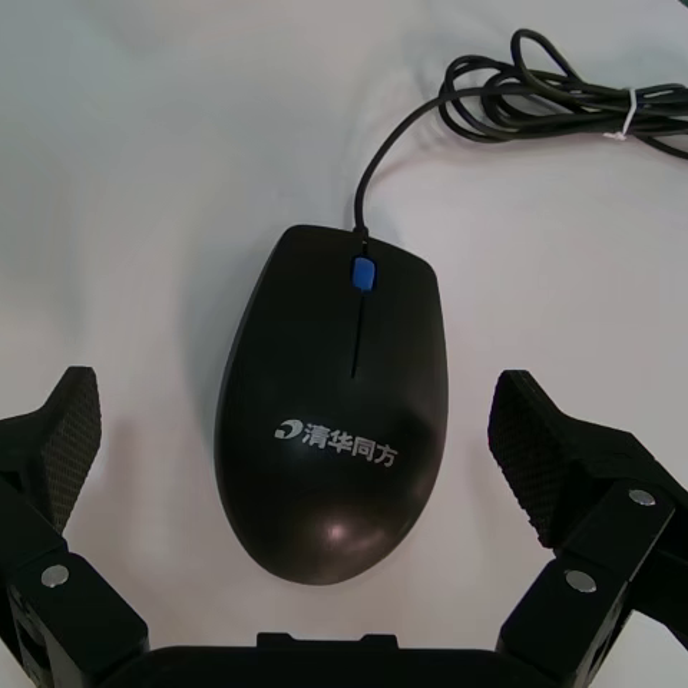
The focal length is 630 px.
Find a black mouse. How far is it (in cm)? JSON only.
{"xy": [336, 400], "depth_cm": 16.3}
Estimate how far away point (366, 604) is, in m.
0.176
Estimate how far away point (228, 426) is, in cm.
16.5
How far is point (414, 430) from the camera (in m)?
0.165
